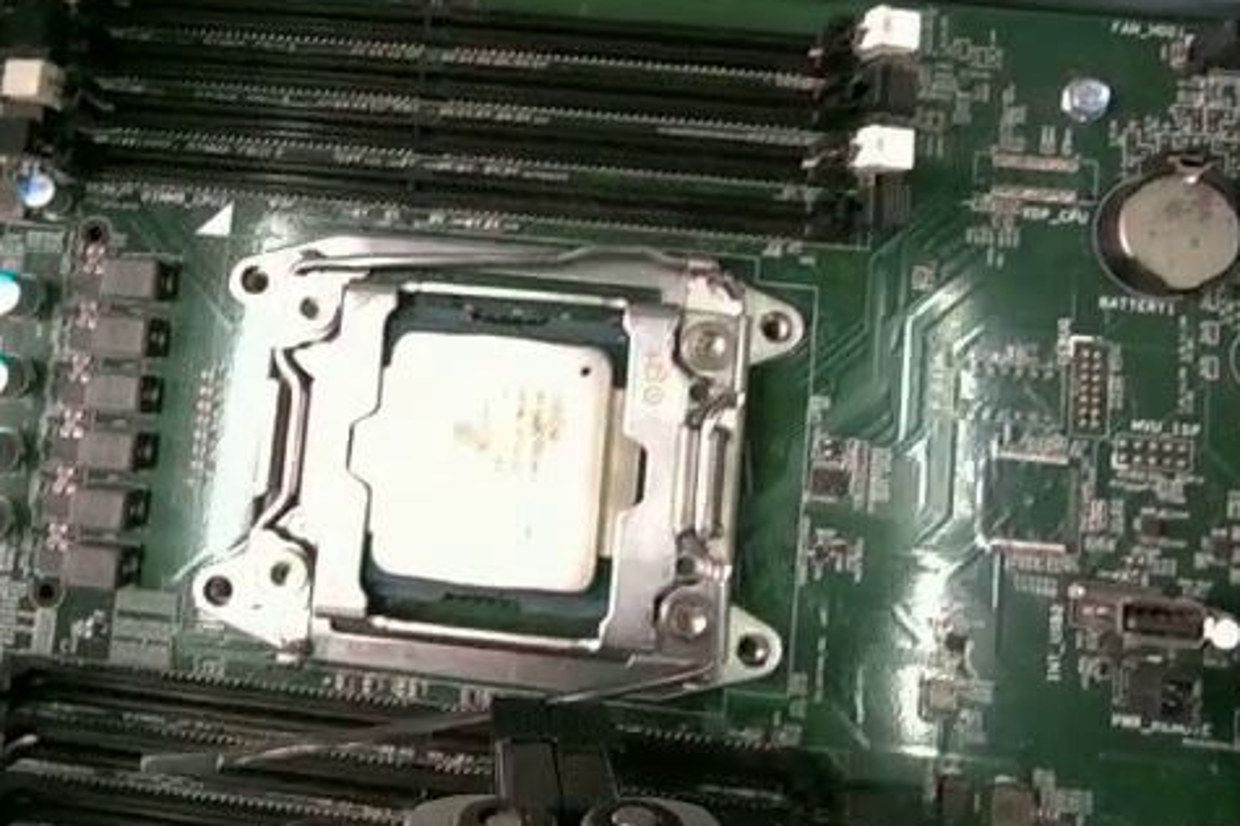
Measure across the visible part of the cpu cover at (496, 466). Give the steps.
True span ≈ 7.6 cm
Endpoints: (481, 683), (512, 246)
Apparent span = √((512 - 481)² + (683 - 246)²) = 438 px
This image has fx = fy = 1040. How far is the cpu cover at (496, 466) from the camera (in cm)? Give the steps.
Depth = focal length · true span / apparent span = 1040 · 7.6 / 438 = 18.0 cm
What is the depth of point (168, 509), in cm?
18.7
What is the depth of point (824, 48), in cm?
18.1
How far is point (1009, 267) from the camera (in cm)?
18.2
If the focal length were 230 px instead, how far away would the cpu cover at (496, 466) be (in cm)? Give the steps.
Depth = focal length · true span / apparent span = 230 · 7.6 / 438 = 4.0 cm
